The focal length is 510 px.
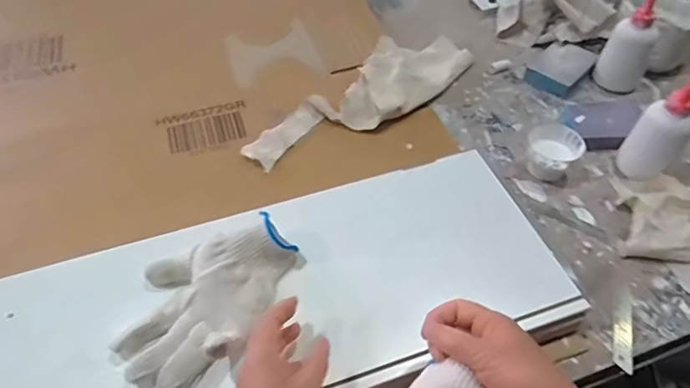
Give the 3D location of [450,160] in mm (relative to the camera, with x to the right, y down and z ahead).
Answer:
(126, -39, 605)

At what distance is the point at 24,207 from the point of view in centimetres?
93.0

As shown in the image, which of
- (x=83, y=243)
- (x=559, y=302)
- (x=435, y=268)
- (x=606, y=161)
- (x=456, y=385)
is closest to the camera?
(x=456, y=385)

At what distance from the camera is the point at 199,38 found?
3.432ft

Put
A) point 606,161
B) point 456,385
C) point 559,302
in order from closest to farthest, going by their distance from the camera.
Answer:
point 456,385 < point 559,302 < point 606,161

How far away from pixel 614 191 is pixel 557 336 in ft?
0.732

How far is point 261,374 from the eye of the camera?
0.356 m

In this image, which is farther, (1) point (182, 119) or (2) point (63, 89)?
(2) point (63, 89)

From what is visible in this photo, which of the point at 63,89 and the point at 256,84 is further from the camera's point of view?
the point at 63,89

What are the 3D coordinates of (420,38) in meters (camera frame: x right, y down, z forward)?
(0.133, -0.272, 0.887)

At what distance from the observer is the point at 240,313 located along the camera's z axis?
18.37 inches

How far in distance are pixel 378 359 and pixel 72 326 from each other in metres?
0.296

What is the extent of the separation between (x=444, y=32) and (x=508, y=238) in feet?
1.562

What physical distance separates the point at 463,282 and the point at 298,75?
38.3cm

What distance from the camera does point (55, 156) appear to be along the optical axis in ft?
3.203

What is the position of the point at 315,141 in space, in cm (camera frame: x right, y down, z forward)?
(-4.0, -7.0, 67.9)

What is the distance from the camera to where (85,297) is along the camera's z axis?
49.0cm

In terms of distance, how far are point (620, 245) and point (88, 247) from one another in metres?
0.904

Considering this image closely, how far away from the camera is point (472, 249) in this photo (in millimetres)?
542

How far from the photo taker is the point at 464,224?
1.826ft

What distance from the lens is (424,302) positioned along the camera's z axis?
1.734ft

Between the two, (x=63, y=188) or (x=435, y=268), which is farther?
(x=63, y=188)

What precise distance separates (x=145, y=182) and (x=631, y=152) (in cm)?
87.9
